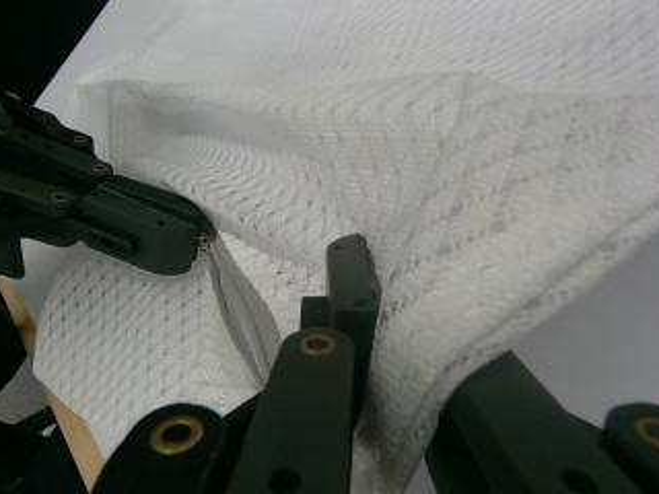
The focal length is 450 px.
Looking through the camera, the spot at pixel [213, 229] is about nineteen centimetres away.
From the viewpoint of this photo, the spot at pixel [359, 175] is seventeen centimetres away.
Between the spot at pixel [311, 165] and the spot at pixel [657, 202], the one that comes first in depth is the spot at pixel [657, 202].
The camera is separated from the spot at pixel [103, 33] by thirty-eight centimetres.
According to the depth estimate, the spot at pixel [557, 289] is eight centimetres from the camera.
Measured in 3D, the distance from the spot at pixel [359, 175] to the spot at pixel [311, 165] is three centimetres.
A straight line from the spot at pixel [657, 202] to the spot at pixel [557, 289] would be three centimetres long.
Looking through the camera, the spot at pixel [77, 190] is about eighteen centimetres away.
